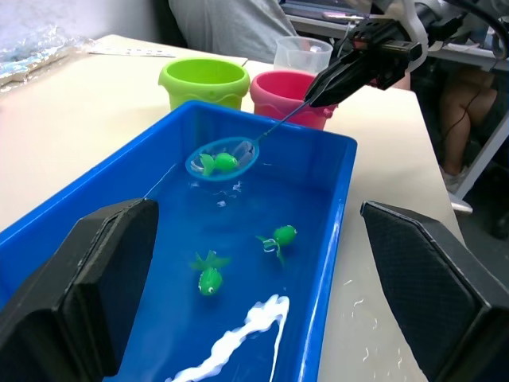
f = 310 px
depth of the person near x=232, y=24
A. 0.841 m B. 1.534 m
A
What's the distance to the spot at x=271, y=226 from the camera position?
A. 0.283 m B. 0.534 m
A
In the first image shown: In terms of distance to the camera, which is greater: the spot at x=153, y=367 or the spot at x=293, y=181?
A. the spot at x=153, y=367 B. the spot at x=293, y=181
B
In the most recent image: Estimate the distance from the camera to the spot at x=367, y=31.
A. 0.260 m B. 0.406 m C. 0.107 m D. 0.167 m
A
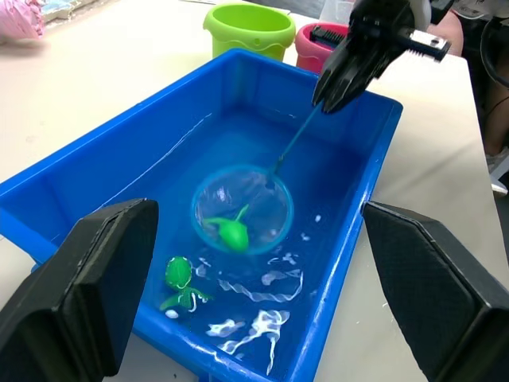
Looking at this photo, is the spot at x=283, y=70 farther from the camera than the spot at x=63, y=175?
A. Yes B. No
A
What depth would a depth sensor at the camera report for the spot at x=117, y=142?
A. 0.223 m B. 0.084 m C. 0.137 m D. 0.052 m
A
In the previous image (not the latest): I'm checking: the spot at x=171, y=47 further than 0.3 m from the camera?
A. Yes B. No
A
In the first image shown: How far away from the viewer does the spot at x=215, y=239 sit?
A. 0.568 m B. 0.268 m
B
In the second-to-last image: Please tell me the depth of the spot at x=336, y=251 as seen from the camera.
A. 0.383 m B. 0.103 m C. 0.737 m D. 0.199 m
D
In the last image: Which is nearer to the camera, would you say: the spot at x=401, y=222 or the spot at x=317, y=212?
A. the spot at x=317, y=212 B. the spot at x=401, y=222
B
